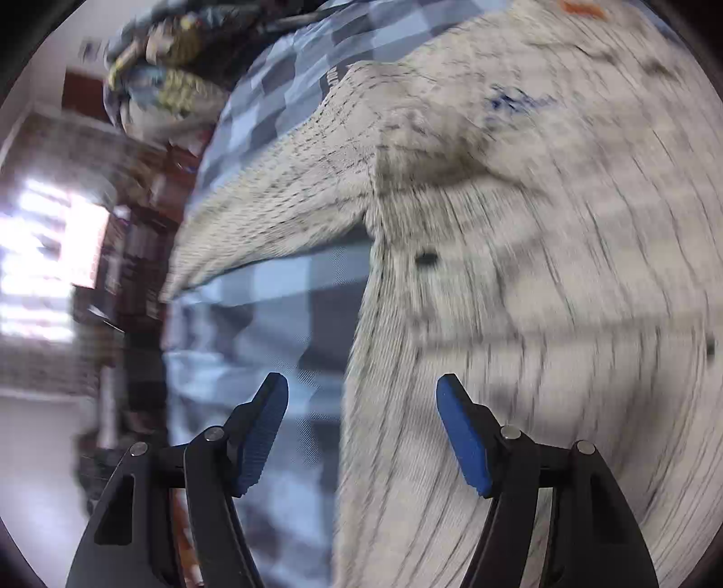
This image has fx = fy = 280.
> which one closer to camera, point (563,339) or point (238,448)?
Point (238,448).
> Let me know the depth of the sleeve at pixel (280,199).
24.2 cm.
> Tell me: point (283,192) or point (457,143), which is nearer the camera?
Point (457,143).
